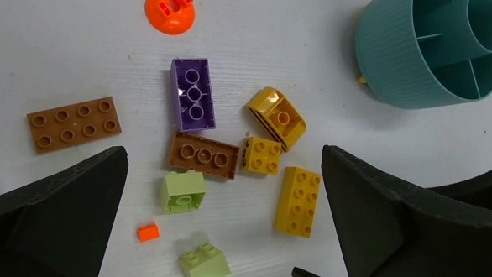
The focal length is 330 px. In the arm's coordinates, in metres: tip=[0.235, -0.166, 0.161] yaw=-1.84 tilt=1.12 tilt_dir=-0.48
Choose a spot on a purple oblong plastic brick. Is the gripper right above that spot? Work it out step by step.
Purple oblong plastic brick: pixel (191, 75)
Going straight down, the gripper lands at: (158, 166)
Error right in the picture ≈ 0.022 m
Error up in the picture ≈ 0.081 m
Picture right, in the arm's axes = (cos(yaw), sin(yaw)) = (cos(-1.84), sin(-1.84)) = (-0.266, -0.964)
Picture up, in the arm's axes = (-sin(yaw), cos(yaw)) = (0.964, -0.266)
Move = error right × picture right + error up × picture up = 0.022 × (-0.266, -0.964) + 0.081 × (0.964, -0.266) = (0.072, -0.043) m
Target = tip + move = (0.235, -0.166) + (0.072, -0.043) = (0.307, -0.209) m
Distance to move = √(0.072² + (-0.043)²) = 0.084 m
Lined up (within 0.02 m)? 0.084 ≥ 0.02, so no
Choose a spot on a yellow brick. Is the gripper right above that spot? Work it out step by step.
Yellow brick: pixel (296, 206)
Going straight down, the gripper lands at: (158, 166)
Error right in the picture ≈ 0.131 m
Error up in the picture ≈ -0.039 m
Picture right, in the arm's axes = (cos(yaw), sin(yaw)) = (cos(-1.84), sin(-1.84)) = (-0.266, -0.964)
Picture up, in the arm's axes = (-sin(yaw), cos(yaw)) = (0.964, -0.266)
Move = error right × picture right + error up × picture up = 0.131 × (-0.266, -0.964) + (-0.039) × (0.964, -0.266) = (-0.072, -0.116) m
Target = tip + move = (0.235, -0.166) + (-0.072, -0.116) = (0.163, -0.282) m
Distance to move = √((-0.072)² + (-0.116)²) = 0.137 m
Lined up (within 0.02 m)? 0.137 ≥ 0.02, so no
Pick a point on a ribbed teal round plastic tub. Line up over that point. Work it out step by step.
Ribbed teal round plastic tub: pixel (427, 39)
Going straight down, the gripper lands at: (158, 166)
Error right in the picture ≈ 0.254 m
Error up in the picture ≈ 0.129 m
Picture right, in the arm's axes = (cos(yaw), sin(yaw)) = (cos(-1.84), sin(-1.84)) = (-0.266, -0.964)
Picture up, in the arm's axes = (-sin(yaw), cos(yaw)) = (0.964, -0.266)
Move = error right × picture right + error up × picture up = 0.254 × (-0.266, -0.964) + 0.129 × (0.964, -0.266) = (0.057, -0.279) m
Target = tip + move = (0.235, -0.166) + (0.057, -0.279) = (0.292, -0.445) m
Distance to move = √(0.057² + (-0.279)²) = 0.285 m
Already lined up (within 0.02 m)? 0.285 ≥ 0.02, so no
